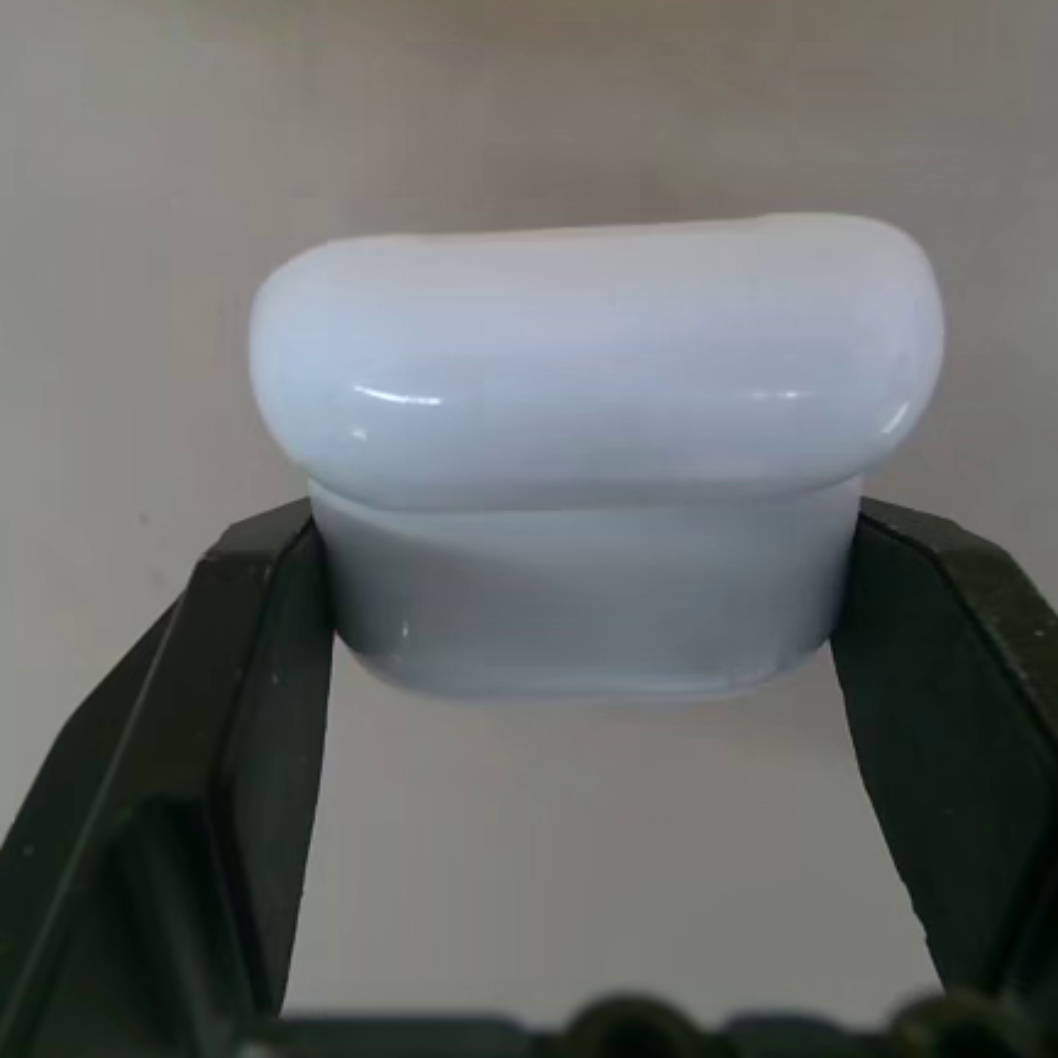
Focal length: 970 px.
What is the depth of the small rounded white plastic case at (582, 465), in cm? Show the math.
Real size ≈ 4.6 cm
Edges: (312, 481), (895, 448)
Size in the image = √((895 − 312)² + (481 − 448)²) = 584 px
Distance from the camera = focal length × real size ÷ size in the image = 970 × 4.6 ÷ 584 = 7.6 cm
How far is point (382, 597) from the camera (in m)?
0.088
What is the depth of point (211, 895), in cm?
6.4
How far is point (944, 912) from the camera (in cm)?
7.2
